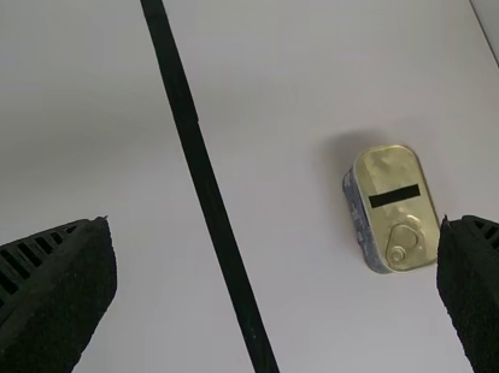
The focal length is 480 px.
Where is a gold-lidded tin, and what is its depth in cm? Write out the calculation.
Pixel: (395, 208)
Edge pixels: (374, 147), (410, 270)
Apparent size = sqrt((410 - 374)^2 + (270 - 147)^2) = 128 px
True size ≈ 9.9 cm
Distance from the camera = focal length * true size / apparent size = 480 * 9.9 / 128 = 37.1 cm
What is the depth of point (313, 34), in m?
0.444
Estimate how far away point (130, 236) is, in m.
0.370
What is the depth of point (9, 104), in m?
0.376
